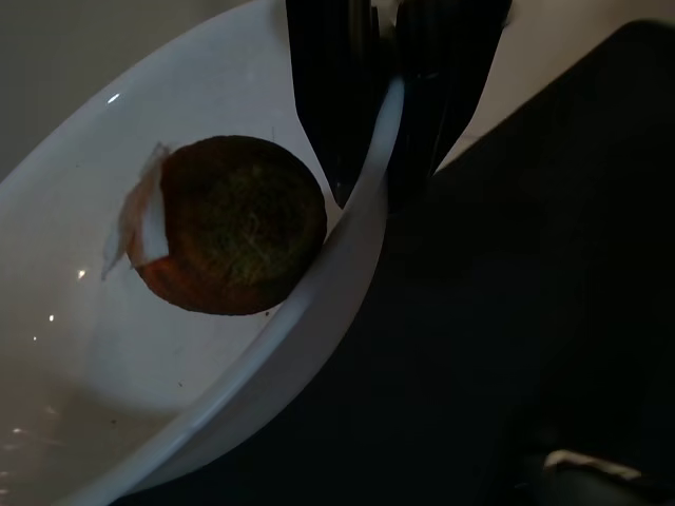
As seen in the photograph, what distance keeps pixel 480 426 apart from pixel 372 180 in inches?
16.89

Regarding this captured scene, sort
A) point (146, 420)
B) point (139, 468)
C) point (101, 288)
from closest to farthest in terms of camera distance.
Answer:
point (139, 468) → point (146, 420) → point (101, 288)

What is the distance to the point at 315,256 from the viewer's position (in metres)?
0.08

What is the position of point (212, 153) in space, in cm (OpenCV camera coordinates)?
(-2.4, -2.1, 8.0)

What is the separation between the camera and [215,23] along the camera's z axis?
0.15 metres

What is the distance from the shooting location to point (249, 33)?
15.2 centimetres

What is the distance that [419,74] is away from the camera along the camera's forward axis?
68 millimetres

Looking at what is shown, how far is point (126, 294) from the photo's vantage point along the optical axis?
0.16 meters

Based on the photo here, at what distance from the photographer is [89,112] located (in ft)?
0.58

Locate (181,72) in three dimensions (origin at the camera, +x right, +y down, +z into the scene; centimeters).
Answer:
(-6.2, -7.6, 16.7)

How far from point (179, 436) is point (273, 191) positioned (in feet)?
0.14

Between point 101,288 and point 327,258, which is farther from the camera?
point 101,288

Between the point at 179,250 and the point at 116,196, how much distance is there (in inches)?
5.01

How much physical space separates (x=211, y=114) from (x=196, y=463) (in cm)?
14.2

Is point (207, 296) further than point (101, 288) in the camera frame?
No

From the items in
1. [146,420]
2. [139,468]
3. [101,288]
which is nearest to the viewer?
[139,468]

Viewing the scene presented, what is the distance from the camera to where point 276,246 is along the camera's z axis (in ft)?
0.24

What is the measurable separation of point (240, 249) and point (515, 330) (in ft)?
1.48

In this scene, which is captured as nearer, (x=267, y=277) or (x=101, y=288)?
(x=267, y=277)

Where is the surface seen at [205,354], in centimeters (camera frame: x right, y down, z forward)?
(-4.3, 3.1, 13.8)

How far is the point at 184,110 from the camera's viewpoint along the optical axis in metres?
0.17

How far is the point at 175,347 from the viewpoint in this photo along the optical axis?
0.15 metres

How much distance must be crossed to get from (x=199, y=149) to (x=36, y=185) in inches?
5.32
